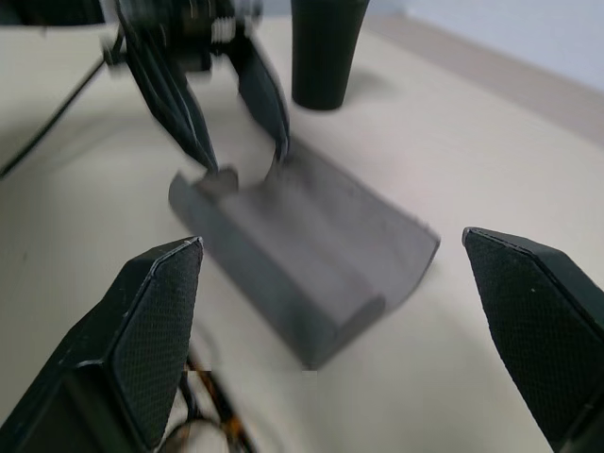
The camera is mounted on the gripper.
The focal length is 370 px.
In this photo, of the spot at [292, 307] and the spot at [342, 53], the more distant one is the spot at [342, 53].
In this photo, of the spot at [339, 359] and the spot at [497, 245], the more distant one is the spot at [339, 359].
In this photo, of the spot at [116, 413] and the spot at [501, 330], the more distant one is the spot at [501, 330].
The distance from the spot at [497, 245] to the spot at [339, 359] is 0.131 m.
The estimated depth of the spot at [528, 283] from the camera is 0.073 m.
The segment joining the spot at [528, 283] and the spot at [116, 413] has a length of 0.078 m.
